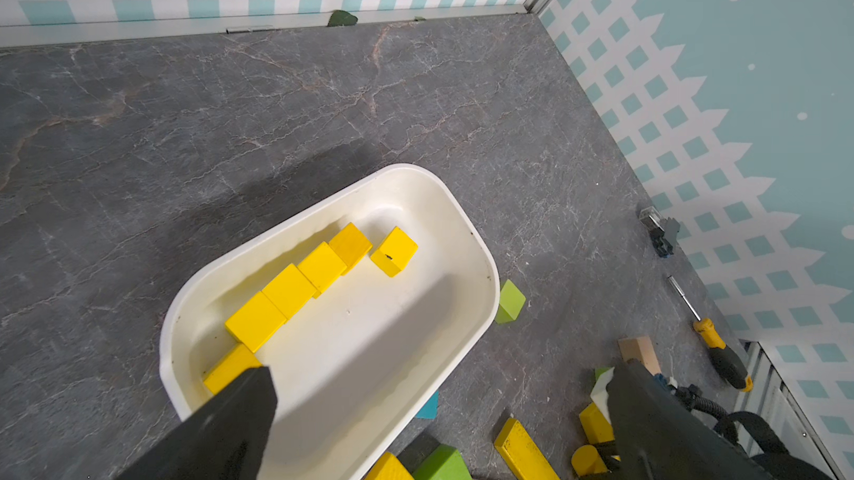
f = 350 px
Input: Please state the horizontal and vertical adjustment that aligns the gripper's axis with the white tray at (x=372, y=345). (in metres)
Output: Left by 0.059 metres and down by 0.173 metres
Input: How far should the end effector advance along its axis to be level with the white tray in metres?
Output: Approx. 0.162 metres
